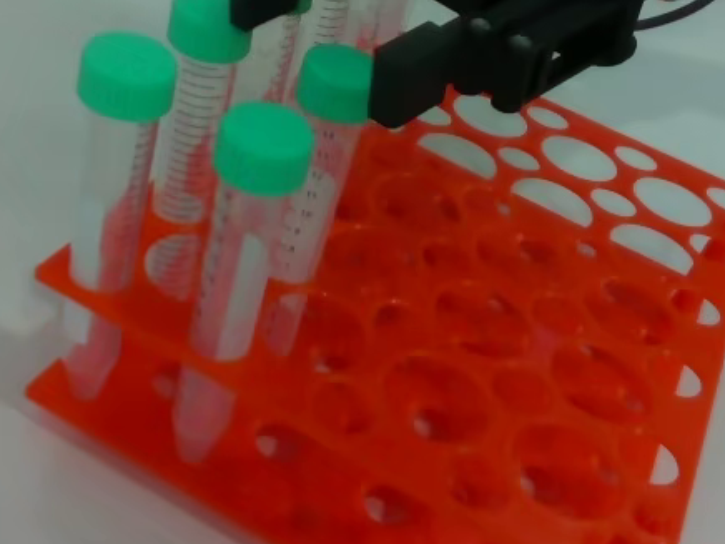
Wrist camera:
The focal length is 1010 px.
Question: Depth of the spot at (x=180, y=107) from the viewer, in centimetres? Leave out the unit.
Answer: 25.3

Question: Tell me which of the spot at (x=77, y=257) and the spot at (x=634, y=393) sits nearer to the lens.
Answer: spot at (x=77, y=257)

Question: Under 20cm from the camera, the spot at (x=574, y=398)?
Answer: no

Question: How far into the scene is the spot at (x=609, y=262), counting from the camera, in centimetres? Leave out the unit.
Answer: 33.3

